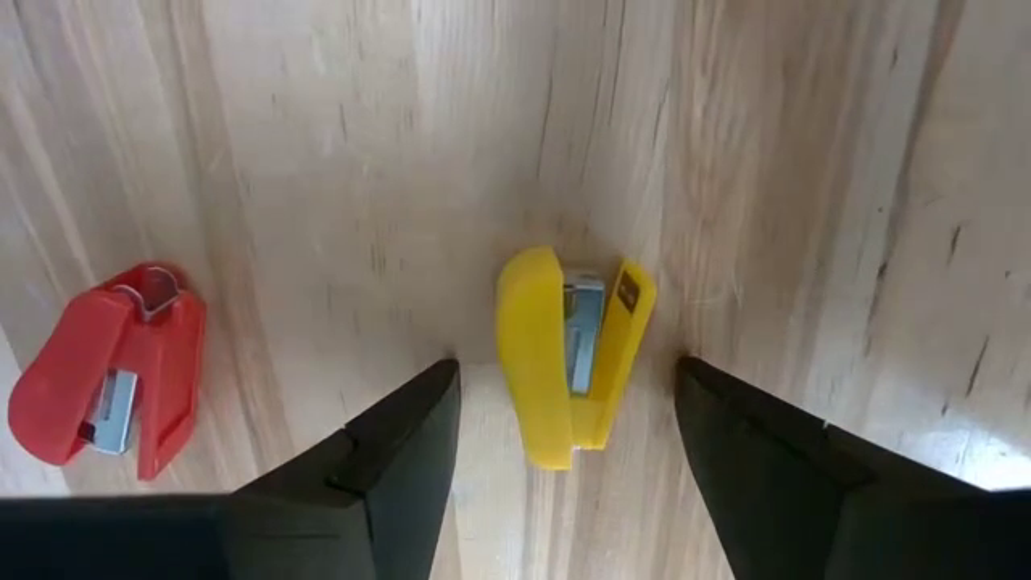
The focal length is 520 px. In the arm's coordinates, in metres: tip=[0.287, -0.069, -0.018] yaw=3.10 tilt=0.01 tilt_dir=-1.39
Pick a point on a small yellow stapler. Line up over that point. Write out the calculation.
Small yellow stapler: at (567, 348)
Going straight down, the gripper lands at: (576, 379)
Error right in the image ≈ -0.003 m
Error up in the image ≈ 0.014 m
Image right, in the arm's axes = (cos(yaw), sin(yaw)) = (cos(3.10), sin(3.10)) = (-0.999, 0.042)
Image up, in the arm's axes = (-sin(yaw), cos(yaw)) = (-0.042, -0.999)
Move = error right × image right + error up × image up = -0.003 × (-0.999, 0.042) + 0.014 × (-0.042, -0.999) = (0.002, -0.014) m
Goal = tip + move = (0.287, -0.069) + (0.002, -0.014) = (0.289, -0.083) m
Distance to move = √(0.002² + (-0.014)²) = 0.014 m
Lined up to begin with (within 0.02 m)? 0.014 < 0.02, so yes
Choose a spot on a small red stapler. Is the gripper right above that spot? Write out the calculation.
Small red stapler: at (113, 372)
Going straight down, the gripper lands at: (576, 379)
Error right in the image ≈ -0.085 m
Error up in the image ≈ 0.008 m
Image right, in the arm's axes = (cos(yaw), sin(yaw)) = (cos(3.10), sin(3.10)) = (-0.999, 0.042)
Image up, in the arm's axes = (-sin(yaw), cos(yaw)) = (-0.042, -0.999)
Move = error right × image right + error up × image up = -0.085 × (-0.999, 0.042) + 0.008 × (-0.042, -0.999) = (0.085, -0.012) m
Goal = tip + move = (0.287, -0.069) + (0.085, -0.012) = (0.372, -0.081) m
Distance to move = √(0.085² + (-0.012)²) = 0.086 m
Lined up (within 0.02 m)? 0.086 ≥ 0.02, so no
